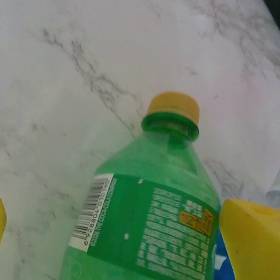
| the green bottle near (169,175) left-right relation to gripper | right |
